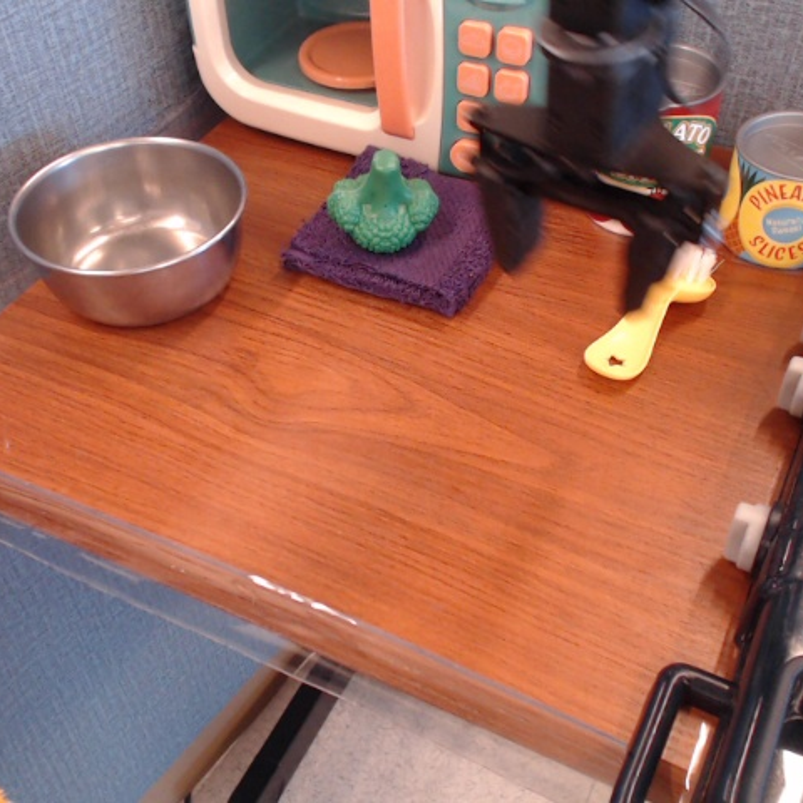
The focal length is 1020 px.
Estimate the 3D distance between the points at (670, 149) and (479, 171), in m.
0.072
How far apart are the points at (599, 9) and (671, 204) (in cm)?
7.5
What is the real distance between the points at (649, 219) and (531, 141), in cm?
5.2
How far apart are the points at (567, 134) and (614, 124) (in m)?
0.017
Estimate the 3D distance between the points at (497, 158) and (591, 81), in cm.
6.1
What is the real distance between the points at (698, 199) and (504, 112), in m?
0.081
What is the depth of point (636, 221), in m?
0.360
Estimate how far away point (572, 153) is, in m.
0.359
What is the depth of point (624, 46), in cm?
32.0
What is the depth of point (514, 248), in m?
0.412
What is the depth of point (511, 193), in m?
0.390
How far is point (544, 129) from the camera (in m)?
0.359
